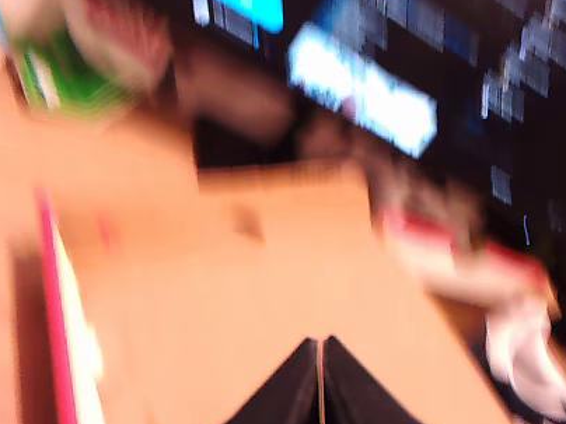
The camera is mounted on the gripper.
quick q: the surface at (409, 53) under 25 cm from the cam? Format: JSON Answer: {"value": false}
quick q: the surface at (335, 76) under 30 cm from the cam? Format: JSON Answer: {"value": false}
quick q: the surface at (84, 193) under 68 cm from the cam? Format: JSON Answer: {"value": true}
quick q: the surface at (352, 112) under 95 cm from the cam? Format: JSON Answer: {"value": true}
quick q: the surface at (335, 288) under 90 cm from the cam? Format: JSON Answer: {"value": true}
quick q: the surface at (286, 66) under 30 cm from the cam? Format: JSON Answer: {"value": false}
